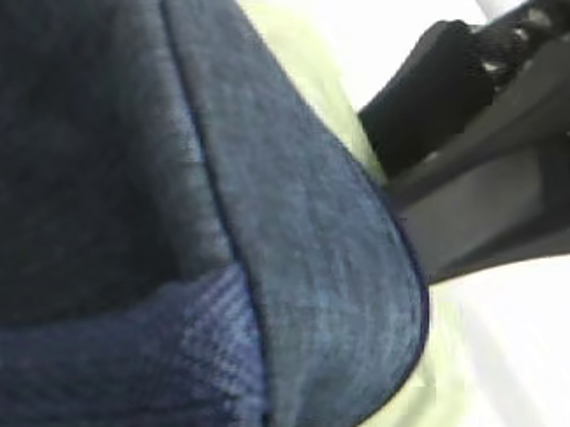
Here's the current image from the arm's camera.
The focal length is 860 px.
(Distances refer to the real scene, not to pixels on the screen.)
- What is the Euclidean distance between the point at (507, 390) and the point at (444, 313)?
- From the point at (507, 390) to the point at (444, 313) it is 6.2 centimeters.
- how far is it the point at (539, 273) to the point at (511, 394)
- The vector from the point at (539, 273) to the point at (511, 394) has a length of 11.9 centimeters.
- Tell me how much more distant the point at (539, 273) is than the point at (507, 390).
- Compared with the point at (507, 390), the point at (539, 273) is farther from the lens by 9.0 centimeters.
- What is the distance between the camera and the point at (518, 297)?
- The point at (518, 297) appears at a camera distance of 58.3 centimeters.
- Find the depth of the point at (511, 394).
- The z-distance from the camera to the point at (511, 394) is 52.6 centimeters.
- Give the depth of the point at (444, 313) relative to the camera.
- The depth of the point at (444, 313) is 51.8 centimeters.
